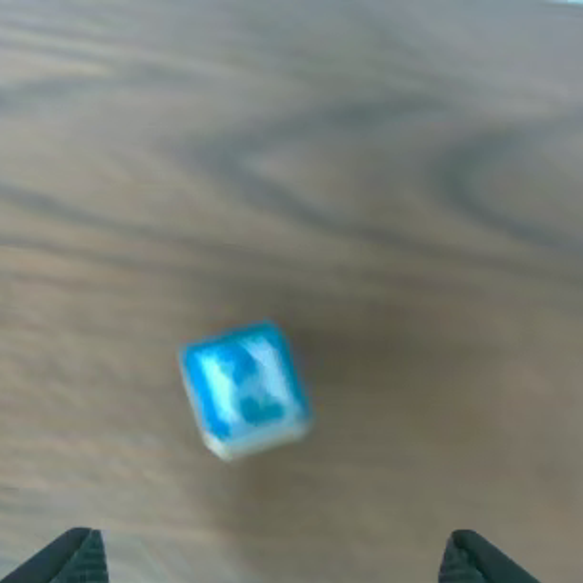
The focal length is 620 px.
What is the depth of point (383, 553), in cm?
20.0
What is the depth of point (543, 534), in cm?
20.6
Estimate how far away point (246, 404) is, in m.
0.180
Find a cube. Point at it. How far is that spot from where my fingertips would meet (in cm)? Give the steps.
Where the fingertips would meet: at (260, 563), depth: about 9.5 cm
Cube: at (239, 370), depth: about 18.4 cm
Ahead = object depth - fingertip depth = 18.4 - 9.5 = 8.9 cm
Right of the fingertips: about -0.7 cm
Down from the fingertips: about -2.6 cm
Total distance = sqrt(ahead^2 + right^2 + down^2) = sqrt(8.9^2 + (-0.7)^2 + (-2.6)^2) = 9.3 cm
